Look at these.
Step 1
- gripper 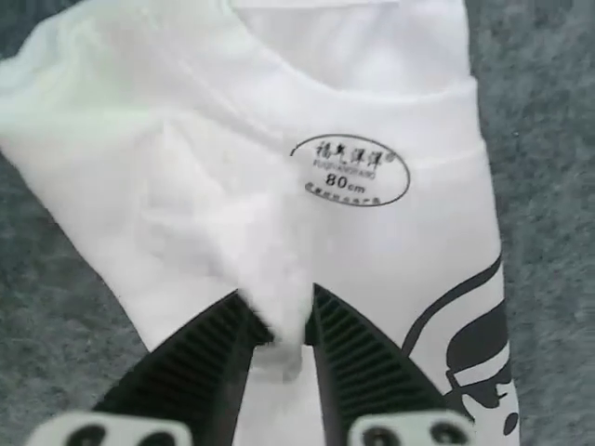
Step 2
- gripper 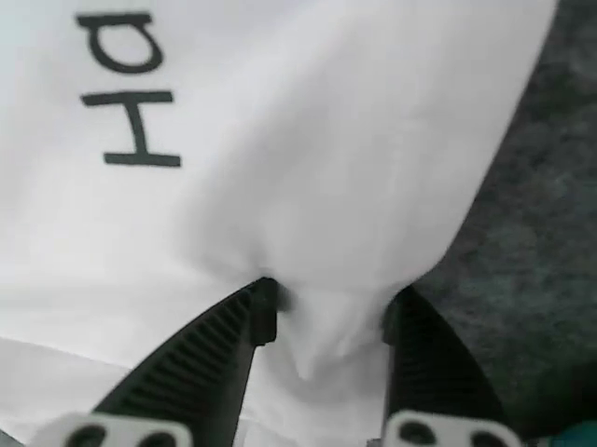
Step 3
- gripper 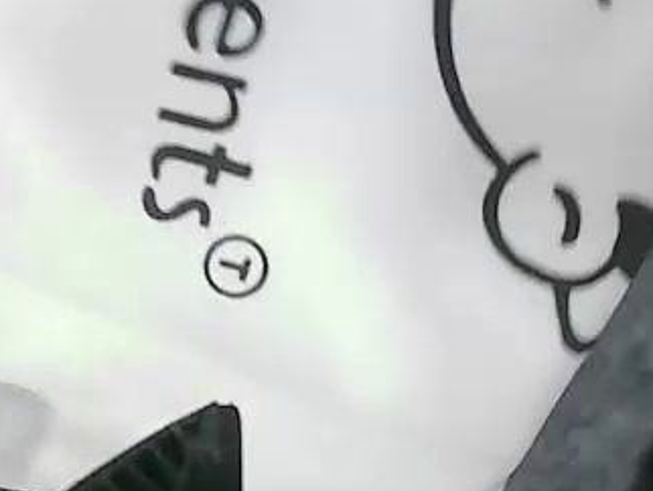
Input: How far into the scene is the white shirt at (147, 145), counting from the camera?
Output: Approximately 7.1 in.
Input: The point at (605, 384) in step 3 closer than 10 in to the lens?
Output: yes
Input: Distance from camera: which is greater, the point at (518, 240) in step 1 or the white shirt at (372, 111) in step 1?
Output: the point at (518, 240) in step 1
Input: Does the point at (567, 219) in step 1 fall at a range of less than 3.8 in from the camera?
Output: no
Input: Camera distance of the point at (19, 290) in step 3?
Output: The point at (19, 290) in step 3 sits about 7.5 in away.
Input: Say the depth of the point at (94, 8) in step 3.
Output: Roughly 6.7 in from the viewpoint.
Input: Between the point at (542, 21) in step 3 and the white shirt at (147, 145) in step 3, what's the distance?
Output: Close to 3.1 in.
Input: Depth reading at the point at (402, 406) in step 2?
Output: 3.2 in or so.
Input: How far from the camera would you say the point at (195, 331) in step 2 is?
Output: Looks like 4.0 in.
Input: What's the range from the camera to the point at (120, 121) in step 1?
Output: I'd estimate 4.7 in.
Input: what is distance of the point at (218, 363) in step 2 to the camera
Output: Roughly 3.8 in.
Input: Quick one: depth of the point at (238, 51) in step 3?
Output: Somewhere near 6.8 in.
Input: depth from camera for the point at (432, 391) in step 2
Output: The depth is 3.4 in.
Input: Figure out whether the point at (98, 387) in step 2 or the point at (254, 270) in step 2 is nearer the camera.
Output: Pretty sure it's the point at (254, 270) in step 2.
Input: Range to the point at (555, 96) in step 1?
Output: The camera is 5.0 in from the point at (555, 96) in step 1.
